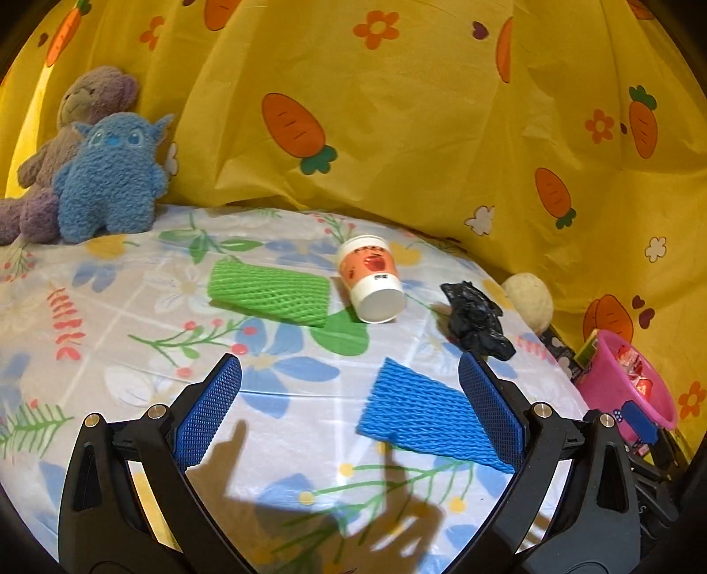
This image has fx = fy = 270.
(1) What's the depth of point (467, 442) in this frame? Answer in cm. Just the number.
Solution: 17.7
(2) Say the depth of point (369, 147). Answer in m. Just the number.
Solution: 0.396
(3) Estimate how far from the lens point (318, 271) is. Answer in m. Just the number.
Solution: 0.347
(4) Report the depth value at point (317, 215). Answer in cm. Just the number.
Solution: 44.3
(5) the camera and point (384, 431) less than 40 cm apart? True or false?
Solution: true
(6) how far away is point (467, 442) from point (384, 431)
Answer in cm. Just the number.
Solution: 7.6
